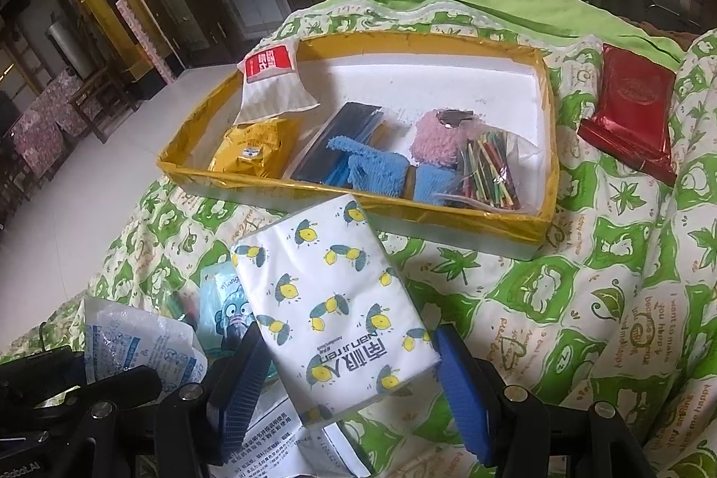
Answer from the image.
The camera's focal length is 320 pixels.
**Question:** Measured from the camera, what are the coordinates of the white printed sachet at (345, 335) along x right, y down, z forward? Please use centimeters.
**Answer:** (-0.2, 3.1, 10.5)

